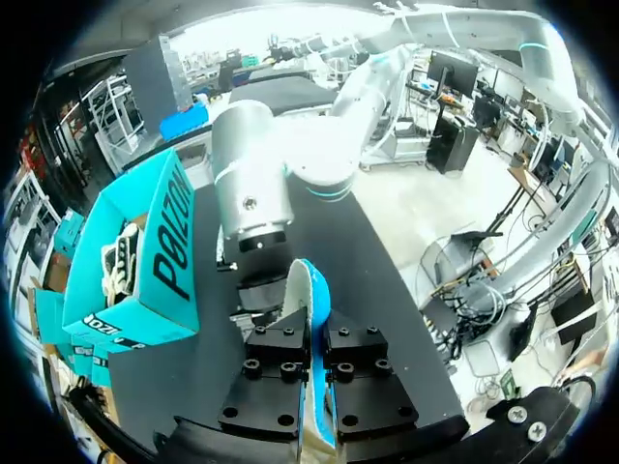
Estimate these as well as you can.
Compare the depth of point column 246, row 84 and point column 255, row 341; which is closer to the camera?
1) point column 255, row 341
2) point column 246, row 84
1

Compare the depth of point column 252, row 240 and point column 195, row 341; which is closer to the camera?
1) point column 252, row 240
2) point column 195, row 341
1

Compare the depth of point column 366, row 83 and point column 405, row 197; which is closer to the camera?
1) point column 405, row 197
2) point column 366, row 83
2

